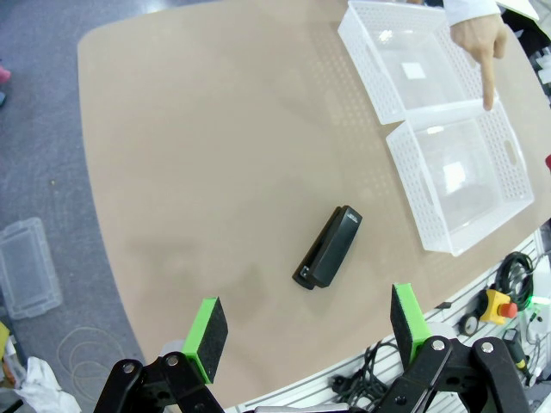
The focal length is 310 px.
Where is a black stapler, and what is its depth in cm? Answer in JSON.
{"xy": [320, 264], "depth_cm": 36.9}
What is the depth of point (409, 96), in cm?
50.2
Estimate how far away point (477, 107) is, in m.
0.483
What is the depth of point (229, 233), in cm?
39.4
